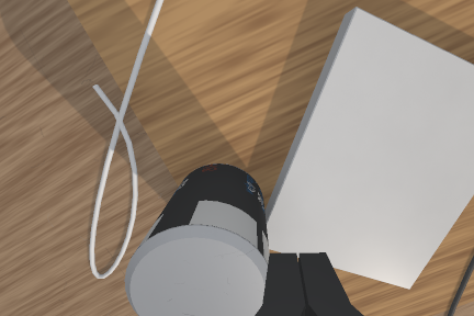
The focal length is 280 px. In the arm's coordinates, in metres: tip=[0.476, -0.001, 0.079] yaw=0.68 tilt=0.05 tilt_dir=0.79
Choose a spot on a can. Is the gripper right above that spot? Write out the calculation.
Can: at (203, 258)
Where the gripper would land: (269, 156)
Offset right in the image ≈ -0.038 m
Offset up in the image ≈ -0.020 m
Image right, in the arm's axes = (cos(yaw), sin(yaw)) = (cos(0.68), sin(0.68)) = (0.778, 0.629)
Image up, in the arm's axes = (-sin(yaw), cos(yaw)) = (-0.629, 0.778)
Move = offset right × image right + offset up × image up = -0.038 × (0.778, 0.629) + (-0.020) × (-0.629, 0.778) = (-0.017, -0.039) m
Target = tip + move = (0.476, -0.001) + (-0.017, -0.039) = (0.459, -0.040) m
Length of the move = √((-0.017)² + (-0.039)²) = 0.043 m
Lined up (within 0.02 m)? 0.043 ≥ 0.02, so no
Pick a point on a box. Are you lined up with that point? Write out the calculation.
Box: at (390, 151)
Where the gripper would land: (269, 156)
Offset right in the image ≈ 0.089 m
Offset up in the image ≈ 0.009 m
Image right, in the arm's axes = (cos(yaw), sin(yaw)) = (cos(0.68), sin(0.68)) = (0.778, 0.629)
Image up, in the arm's axes = (-sin(yaw), cos(yaw)) = (-0.629, 0.778)
Move = offset right × image right + offset up × image up = 0.089 × (0.778, 0.629) + 0.009 × (-0.629, 0.778) = (0.064, 0.063) m
Target = tip + move = (0.476, -0.001) + (0.064, 0.063) = (0.540, 0.062) m
Length of the move = √(0.064² + 0.063²) = 0.090 m
Lined up (within 0.02 m)? 0.090 ≥ 0.02, so no
